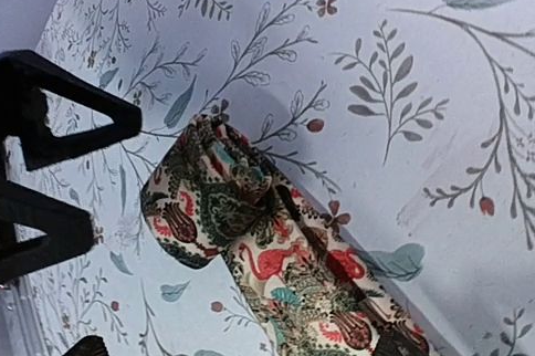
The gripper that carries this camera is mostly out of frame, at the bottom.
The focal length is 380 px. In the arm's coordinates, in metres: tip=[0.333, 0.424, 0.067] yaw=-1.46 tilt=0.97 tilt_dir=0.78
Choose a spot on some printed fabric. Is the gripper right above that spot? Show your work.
Printed fabric: at (216, 200)
Spot straight below the gripper: (322, 326)
Offset right in the picture ≈ -0.031 m
Offset up in the picture ≈ 0.048 m
Picture right, in the arm's axes = (cos(yaw), sin(yaw)) = (cos(-1.46), sin(-1.46)) = (0.111, -0.994)
Picture up, in the arm's axes = (-sin(yaw), cos(yaw)) = (0.994, 0.111)
Move = offset right × picture right + offset up × picture up = -0.031 × (0.111, -0.994) + 0.048 × (0.994, 0.111) = (0.044, 0.036) m
New position = tip + move = (0.333, 0.424) + (0.044, 0.036) = (0.377, 0.460) m
Length of the move = √(0.044² + 0.036²) = 0.057 m
Lined up (within 0.02 m)? 0.057 ≥ 0.02, so no
